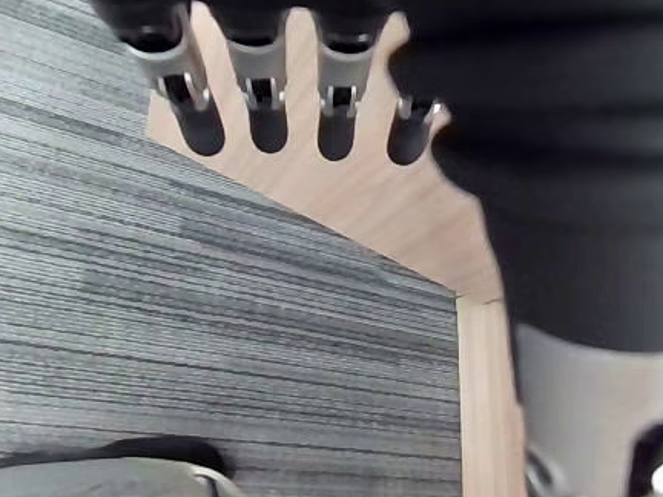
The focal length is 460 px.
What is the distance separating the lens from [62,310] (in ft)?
1.37

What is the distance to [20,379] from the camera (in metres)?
0.39

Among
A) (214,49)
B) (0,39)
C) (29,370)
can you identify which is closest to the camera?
(214,49)

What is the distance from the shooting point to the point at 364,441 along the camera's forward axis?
0.50 m

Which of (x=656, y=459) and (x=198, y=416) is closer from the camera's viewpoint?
(x=656, y=459)

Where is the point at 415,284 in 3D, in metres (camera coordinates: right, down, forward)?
(0.106, 0.045, 0.589)

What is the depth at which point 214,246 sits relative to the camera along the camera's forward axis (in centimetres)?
49.4

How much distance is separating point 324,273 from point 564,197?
1.622 ft

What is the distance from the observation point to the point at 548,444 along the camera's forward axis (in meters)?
0.07

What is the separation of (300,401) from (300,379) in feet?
0.07

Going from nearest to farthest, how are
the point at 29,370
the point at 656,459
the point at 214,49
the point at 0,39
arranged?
the point at 656,459 < the point at 214,49 < the point at 29,370 < the point at 0,39

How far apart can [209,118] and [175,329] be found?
1.121 ft

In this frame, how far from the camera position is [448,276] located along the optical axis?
51.8 centimetres

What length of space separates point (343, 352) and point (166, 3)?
0.47 meters

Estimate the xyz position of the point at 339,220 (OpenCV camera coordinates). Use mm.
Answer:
(8, -30, 472)

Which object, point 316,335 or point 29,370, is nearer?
point 29,370

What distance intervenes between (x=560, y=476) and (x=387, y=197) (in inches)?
13.73

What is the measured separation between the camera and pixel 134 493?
0.948 ft

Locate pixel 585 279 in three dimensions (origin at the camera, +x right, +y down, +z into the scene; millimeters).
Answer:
(27, 3, 50)

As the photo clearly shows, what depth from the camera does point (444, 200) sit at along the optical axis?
38.9 cm

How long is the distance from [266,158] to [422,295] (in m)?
0.29

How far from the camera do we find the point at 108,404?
41.1 cm

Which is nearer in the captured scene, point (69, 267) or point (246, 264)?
point (69, 267)
